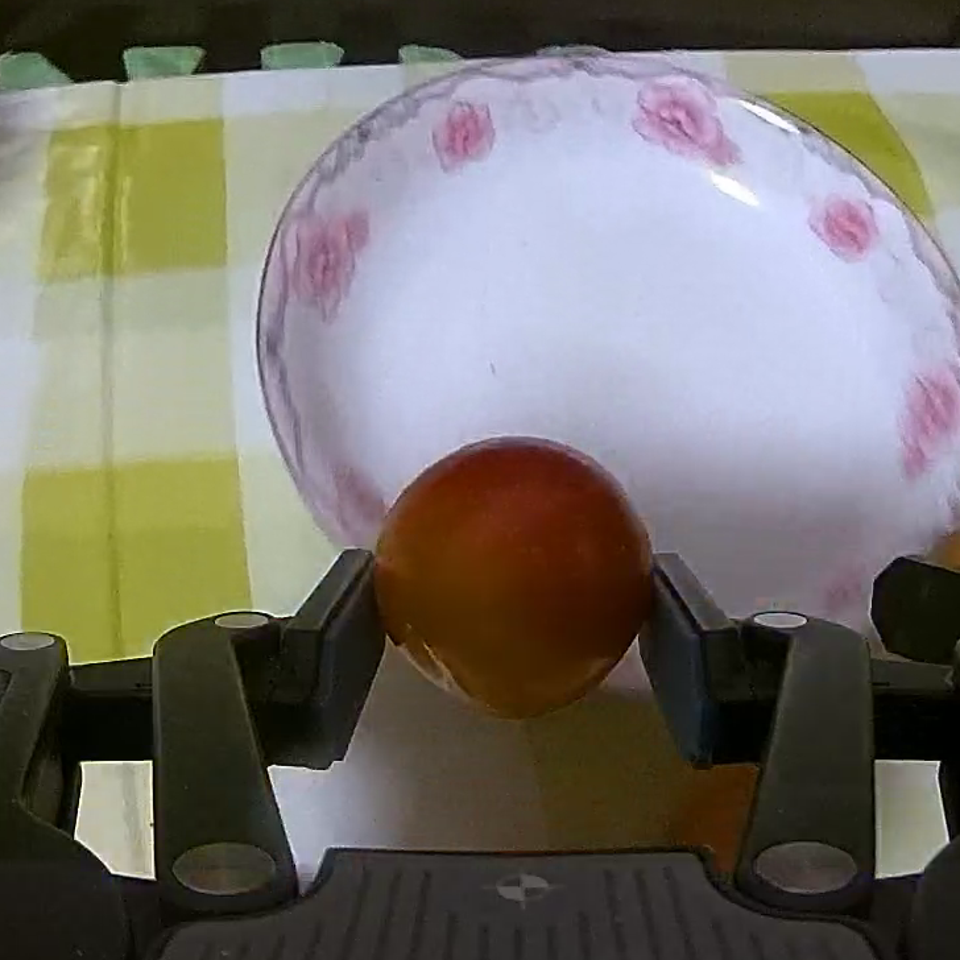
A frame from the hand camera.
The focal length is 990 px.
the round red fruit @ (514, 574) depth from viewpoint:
13.3 cm
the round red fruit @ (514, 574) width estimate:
4.0 cm
